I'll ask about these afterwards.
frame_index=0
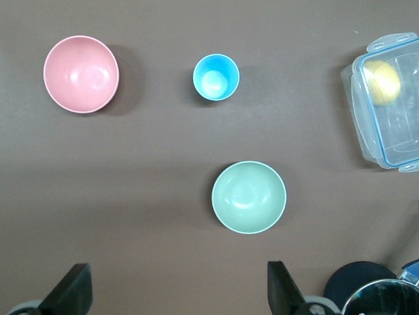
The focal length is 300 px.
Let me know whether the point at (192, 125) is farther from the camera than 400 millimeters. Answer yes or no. yes
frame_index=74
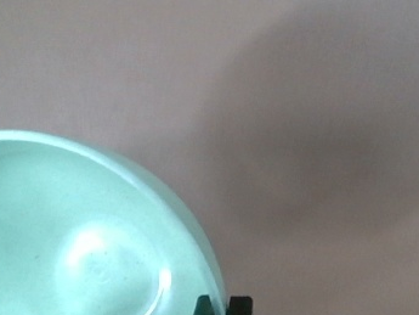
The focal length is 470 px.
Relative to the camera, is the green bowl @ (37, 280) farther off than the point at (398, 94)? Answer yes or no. no
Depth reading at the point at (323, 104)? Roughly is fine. Roughly 276 millimeters from the viewpoint.
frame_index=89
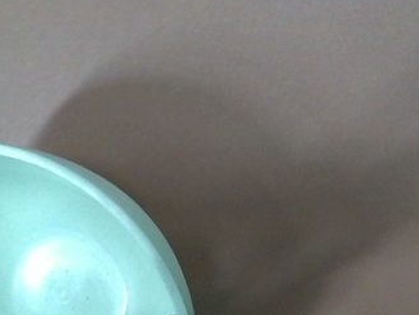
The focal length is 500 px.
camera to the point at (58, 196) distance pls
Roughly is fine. It's about 174 millimeters away.
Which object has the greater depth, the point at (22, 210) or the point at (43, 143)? Farther: the point at (43, 143)
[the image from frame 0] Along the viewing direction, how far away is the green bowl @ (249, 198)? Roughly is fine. 597 millimeters.
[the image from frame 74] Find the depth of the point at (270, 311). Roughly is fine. Roughly 321 millimeters.
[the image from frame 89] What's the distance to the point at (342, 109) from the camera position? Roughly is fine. Maybe 187 millimeters.
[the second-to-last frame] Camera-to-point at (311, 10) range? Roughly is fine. I'd estimate 264 millimeters.
